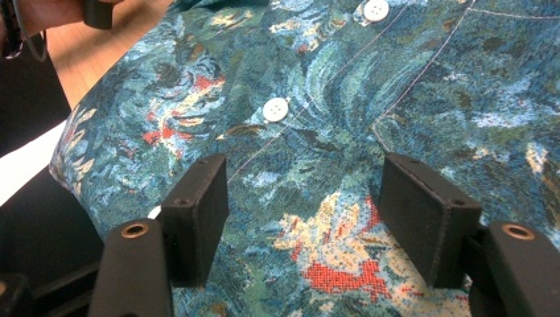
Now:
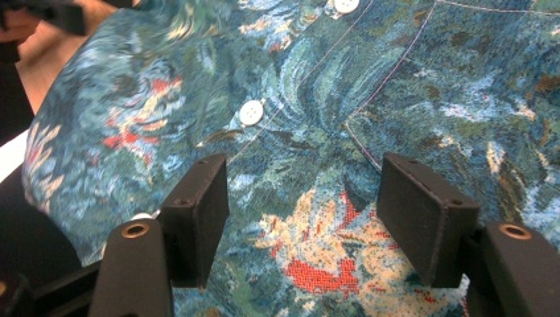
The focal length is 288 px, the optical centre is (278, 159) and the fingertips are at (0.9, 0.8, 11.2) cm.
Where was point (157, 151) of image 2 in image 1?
[189, 147]
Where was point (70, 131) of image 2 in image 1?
[106, 116]
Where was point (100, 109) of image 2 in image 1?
[142, 101]
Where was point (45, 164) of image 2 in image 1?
[78, 145]
